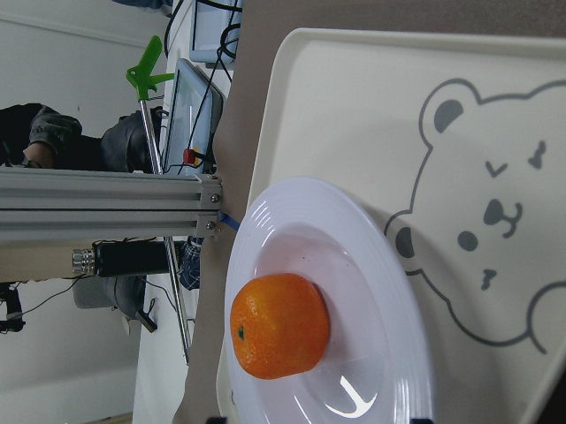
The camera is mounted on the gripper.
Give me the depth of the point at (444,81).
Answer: 20.5 cm
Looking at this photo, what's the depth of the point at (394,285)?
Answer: 19.0 cm
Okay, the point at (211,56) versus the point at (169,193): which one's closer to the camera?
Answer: the point at (169,193)
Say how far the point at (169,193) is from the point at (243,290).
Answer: 18.7 cm
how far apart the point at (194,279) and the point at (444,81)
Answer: 64.7 cm
